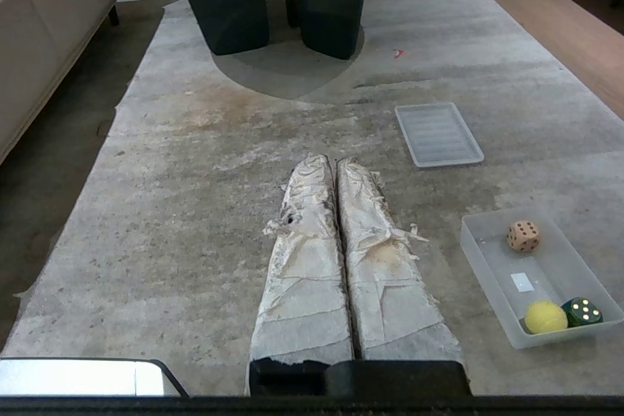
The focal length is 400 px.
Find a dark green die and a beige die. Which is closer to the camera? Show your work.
Dark green die: at (582, 311), depth ≈ 69.2 cm
Beige die: at (523, 235), depth ≈ 81.7 cm
Depths: 69.2 < 81.7
Closer to the camera: dark green die
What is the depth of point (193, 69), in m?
1.516
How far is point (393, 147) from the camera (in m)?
1.112
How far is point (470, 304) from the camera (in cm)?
77.5
